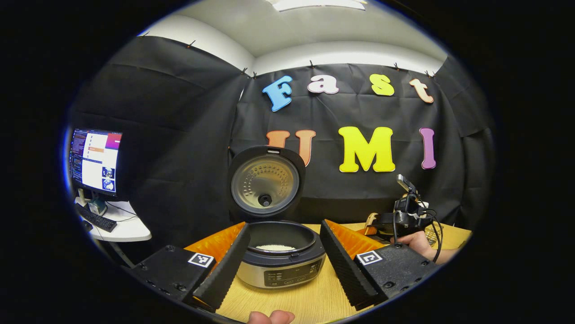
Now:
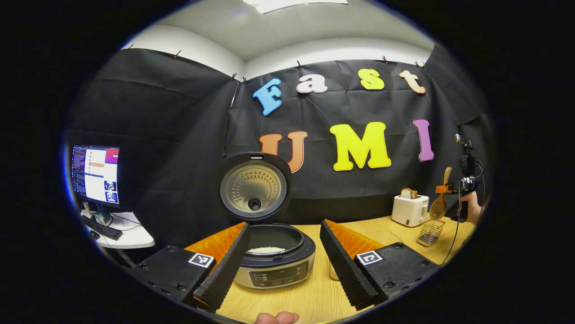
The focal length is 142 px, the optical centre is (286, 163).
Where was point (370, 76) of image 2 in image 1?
[381, 81]
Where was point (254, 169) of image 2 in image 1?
[268, 163]
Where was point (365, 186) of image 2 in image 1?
[369, 188]
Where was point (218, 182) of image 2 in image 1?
[230, 174]
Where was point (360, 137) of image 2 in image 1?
[367, 141]
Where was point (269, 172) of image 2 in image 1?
[284, 167]
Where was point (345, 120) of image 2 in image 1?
[353, 122]
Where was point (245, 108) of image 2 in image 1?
[253, 102]
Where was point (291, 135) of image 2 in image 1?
[299, 133]
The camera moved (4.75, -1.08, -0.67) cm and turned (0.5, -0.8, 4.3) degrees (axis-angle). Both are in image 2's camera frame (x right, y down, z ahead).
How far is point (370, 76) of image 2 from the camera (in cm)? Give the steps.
Match in image 1: (381, 81)
Lens distortion: too large to triangulate
Depth ≈ 69.9 cm
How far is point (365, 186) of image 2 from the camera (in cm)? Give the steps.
Match in image 1: (369, 188)
Lens distortion: too large to triangulate
Depth ≈ 68.7 cm
